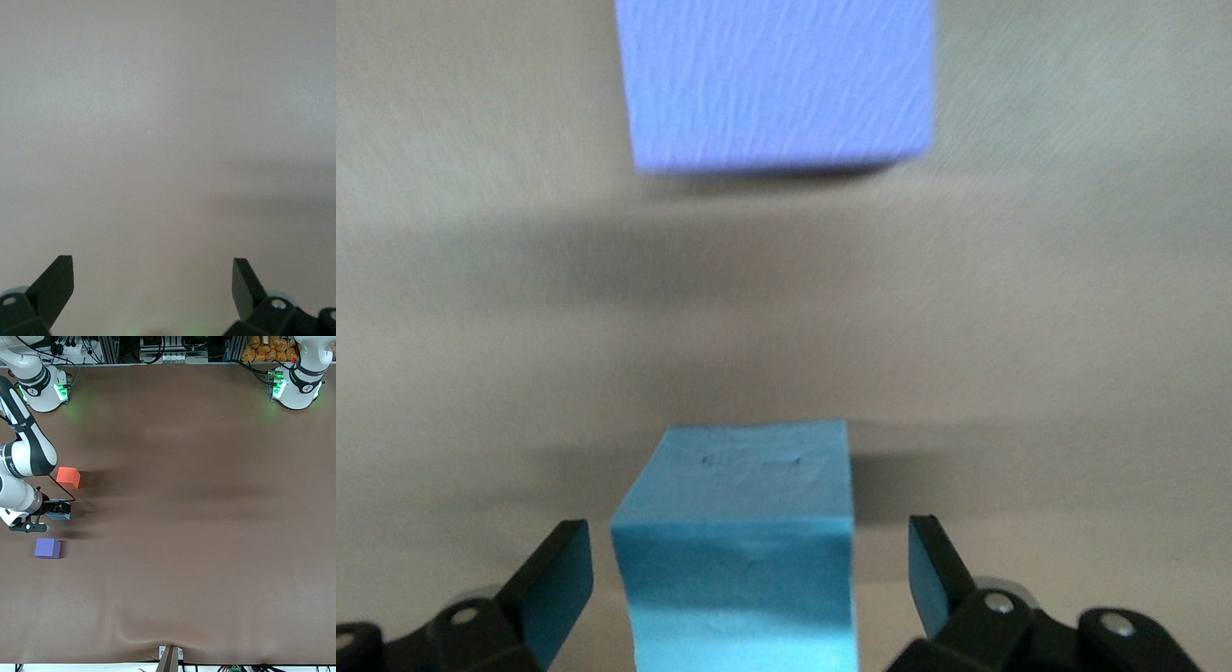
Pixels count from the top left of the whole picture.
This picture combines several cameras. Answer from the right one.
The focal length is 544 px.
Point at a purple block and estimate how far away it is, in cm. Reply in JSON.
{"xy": [776, 76], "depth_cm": 10.2}
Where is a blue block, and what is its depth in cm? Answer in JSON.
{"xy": [733, 553], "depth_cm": 13.1}
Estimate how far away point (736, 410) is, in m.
0.184
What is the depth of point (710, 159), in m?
0.106
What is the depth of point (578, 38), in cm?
15.6
